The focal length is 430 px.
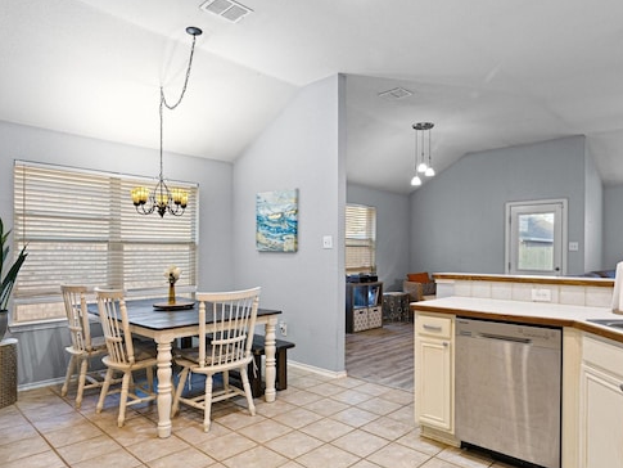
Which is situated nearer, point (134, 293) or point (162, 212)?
point (162, 212)

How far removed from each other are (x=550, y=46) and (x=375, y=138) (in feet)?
9.57

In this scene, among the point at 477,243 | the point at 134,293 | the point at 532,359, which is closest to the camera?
the point at 532,359

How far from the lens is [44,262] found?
430 centimetres

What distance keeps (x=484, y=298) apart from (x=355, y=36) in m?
2.37

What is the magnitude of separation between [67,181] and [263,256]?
6.96 ft

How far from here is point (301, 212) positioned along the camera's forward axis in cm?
469

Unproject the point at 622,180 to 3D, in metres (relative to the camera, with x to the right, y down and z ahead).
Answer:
(5.44, -0.93, 7.06)

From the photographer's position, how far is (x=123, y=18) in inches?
139

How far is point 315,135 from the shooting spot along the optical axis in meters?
4.58

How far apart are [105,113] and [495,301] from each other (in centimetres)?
397

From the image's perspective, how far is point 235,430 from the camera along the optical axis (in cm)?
301

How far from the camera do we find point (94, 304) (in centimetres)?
416

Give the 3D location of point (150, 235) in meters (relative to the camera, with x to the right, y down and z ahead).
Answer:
(-1.82, 0.03, 5.07)

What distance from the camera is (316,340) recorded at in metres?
4.44

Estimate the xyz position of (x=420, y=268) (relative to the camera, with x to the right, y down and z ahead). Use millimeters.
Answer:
(2195, 687, 8340)

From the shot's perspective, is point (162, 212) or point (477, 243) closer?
point (162, 212)

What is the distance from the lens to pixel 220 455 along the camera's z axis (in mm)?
2621

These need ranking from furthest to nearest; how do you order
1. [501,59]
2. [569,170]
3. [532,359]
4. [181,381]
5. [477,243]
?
1. [477,243]
2. [569,170]
3. [501,59]
4. [181,381]
5. [532,359]

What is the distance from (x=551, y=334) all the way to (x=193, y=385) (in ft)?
10.3

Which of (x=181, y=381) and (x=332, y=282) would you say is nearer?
(x=181, y=381)

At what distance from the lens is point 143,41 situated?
12.4 feet

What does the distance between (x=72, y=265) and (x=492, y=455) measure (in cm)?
415
